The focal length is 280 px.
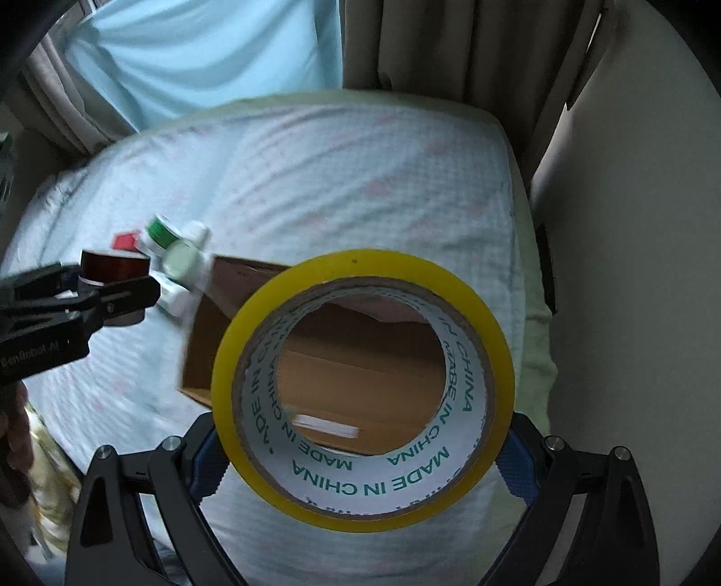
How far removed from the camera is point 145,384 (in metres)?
0.36

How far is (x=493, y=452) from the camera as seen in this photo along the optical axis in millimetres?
80

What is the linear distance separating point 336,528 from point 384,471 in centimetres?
3.3

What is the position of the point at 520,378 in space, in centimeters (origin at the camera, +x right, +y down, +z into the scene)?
(19.1, 9.2, 28.2)

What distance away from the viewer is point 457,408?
3.98 inches

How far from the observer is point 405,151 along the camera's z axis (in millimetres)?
456

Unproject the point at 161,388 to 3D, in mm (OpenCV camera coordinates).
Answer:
(-336, 147, 366)

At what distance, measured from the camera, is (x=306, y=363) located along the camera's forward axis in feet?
1.17

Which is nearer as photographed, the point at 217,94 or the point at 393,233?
the point at 393,233

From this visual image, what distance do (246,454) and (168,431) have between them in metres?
0.41

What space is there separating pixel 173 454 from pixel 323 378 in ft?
0.94

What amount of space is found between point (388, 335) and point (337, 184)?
277 millimetres

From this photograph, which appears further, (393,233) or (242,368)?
(393,233)

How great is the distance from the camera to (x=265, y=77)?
0.61m

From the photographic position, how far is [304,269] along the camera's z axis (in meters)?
0.08

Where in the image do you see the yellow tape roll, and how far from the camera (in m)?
(361, 280), 0.076 m

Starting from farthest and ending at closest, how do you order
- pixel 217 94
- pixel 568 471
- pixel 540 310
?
pixel 217 94
pixel 540 310
pixel 568 471

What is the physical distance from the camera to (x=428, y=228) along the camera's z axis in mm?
399
